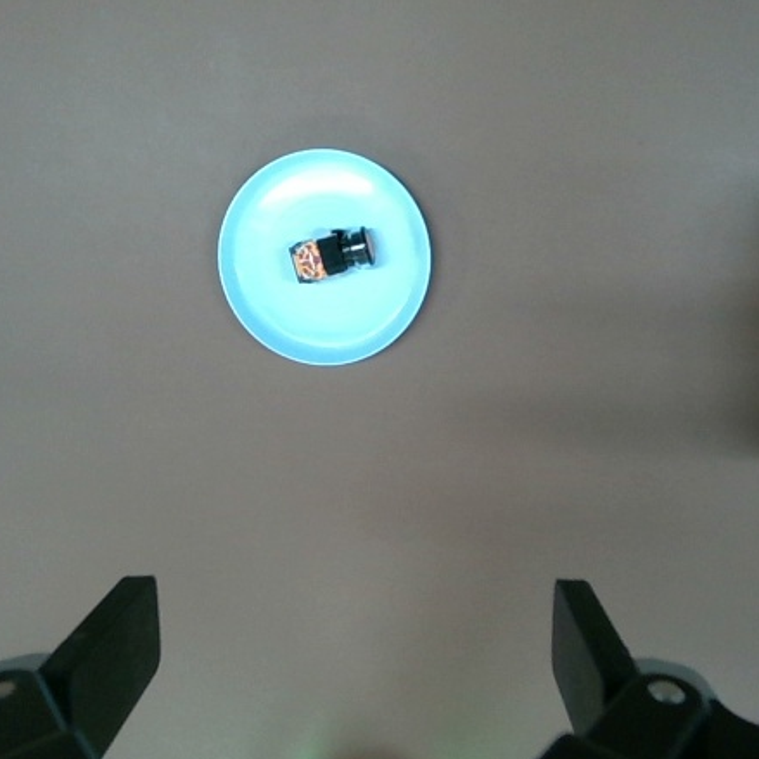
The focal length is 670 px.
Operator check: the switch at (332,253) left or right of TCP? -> Confirmed: left.
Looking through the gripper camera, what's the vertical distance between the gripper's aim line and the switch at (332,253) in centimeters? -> Move 11.9cm up.
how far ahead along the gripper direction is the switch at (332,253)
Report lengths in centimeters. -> About 41.2cm.
